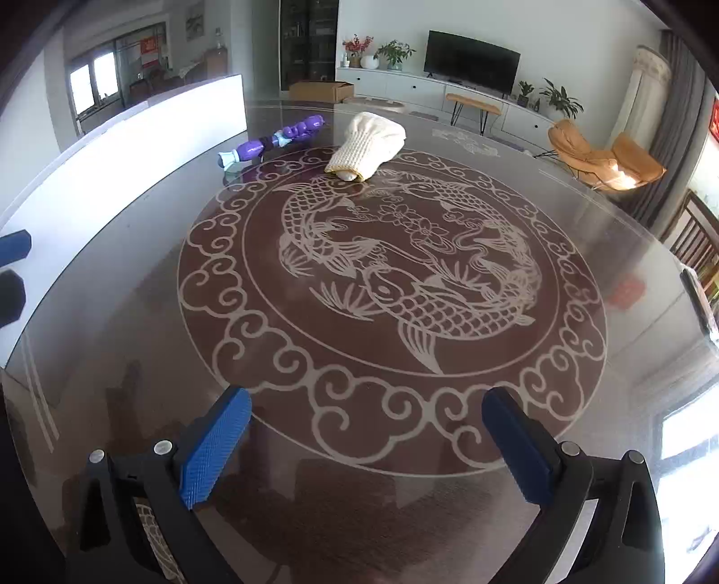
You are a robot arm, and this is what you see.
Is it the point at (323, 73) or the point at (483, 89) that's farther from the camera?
The point at (323, 73).
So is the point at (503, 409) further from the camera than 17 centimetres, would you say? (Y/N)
N.
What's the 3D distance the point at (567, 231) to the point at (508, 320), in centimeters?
17.5 centimetres.
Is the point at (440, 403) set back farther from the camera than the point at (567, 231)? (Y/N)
N.
